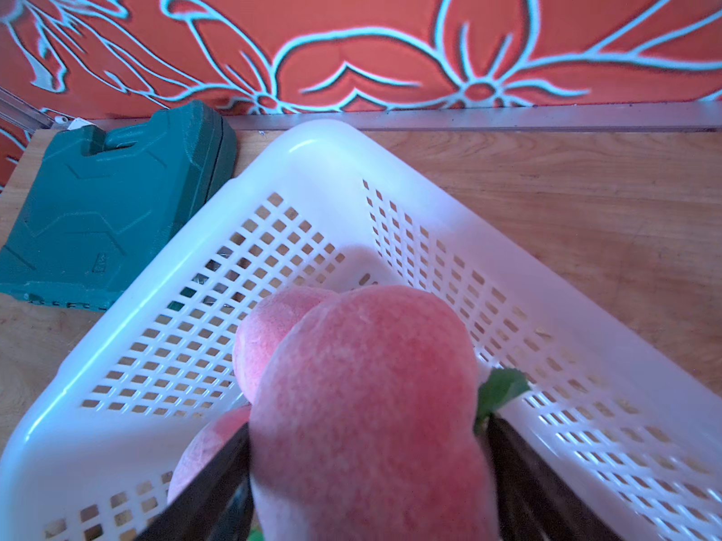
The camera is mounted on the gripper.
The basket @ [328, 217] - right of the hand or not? no
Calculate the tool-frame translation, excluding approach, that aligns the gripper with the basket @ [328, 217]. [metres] 0.033m left / 0.024m up
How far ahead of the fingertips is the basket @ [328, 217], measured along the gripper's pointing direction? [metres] about 0.131m
